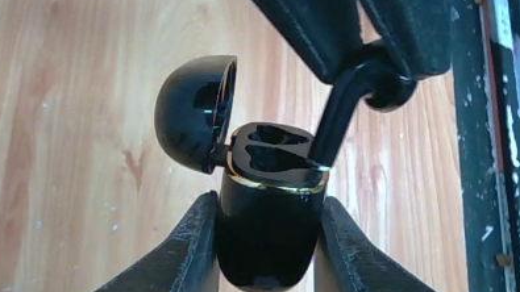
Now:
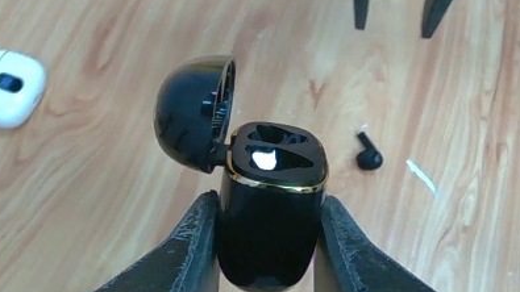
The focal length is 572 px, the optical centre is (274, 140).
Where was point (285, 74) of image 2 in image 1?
[89, 151]
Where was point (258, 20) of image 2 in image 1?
[38, 82]
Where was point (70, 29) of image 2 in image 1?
out of view
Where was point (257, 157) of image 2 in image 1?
moved
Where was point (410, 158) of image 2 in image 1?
hidden
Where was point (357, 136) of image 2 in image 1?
hidden
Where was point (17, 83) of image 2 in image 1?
out of view
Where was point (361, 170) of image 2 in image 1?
hidden
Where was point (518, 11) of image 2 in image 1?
out of view
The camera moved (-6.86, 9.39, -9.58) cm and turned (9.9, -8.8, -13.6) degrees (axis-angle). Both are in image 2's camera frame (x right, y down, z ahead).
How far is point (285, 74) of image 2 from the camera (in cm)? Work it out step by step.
Match in image 1: (89, 151)
Lens distortion: small
Corrected for the turn = (89, 151) rotated by (-9.9, 8.8, 13.6) degrees = (171, 215)
Shift in y = 215 - 74 = 141 px
Pixels from centre = 215 - 140 = 75 px
Depth = (focal length * move down - pixels from centre * move ahead) / shift = (572 * 9.39 - 75 * (-9.58)) / 141 = (5371.08 - (-718.5)) / 141 = 6089.58 / 141 = 43.2 cm
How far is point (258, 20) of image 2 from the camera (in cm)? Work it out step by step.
Match in image 1: (38, 82)
Lens distortion: small
Corrected for the turn = (38, 82) rotated by (-9.9, 8.8, 13.6) degrees = (144, 140)
Shift in y = 140 - 20 = 120 px
Pixels from centre = 140 - 140 = 0 px
Depth = (focal length * move down - pixels from centre * move ahead) / shift = (572 * 9.39 - 0 * (-9.58)) / 120 = (5371.08 - 0) / 120 = 5371.08 / 120 = 44.8 cm
